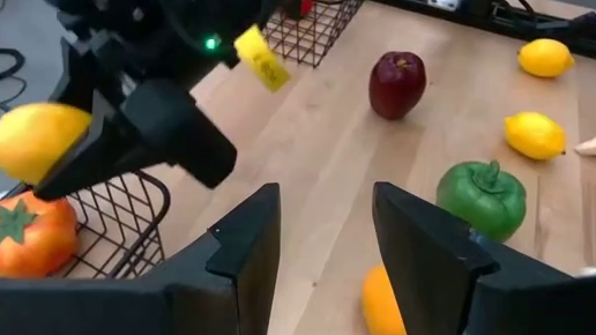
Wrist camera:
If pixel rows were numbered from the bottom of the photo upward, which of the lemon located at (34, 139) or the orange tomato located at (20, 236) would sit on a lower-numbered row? The orange tomato
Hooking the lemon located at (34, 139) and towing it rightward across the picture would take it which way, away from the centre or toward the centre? Toward the centre
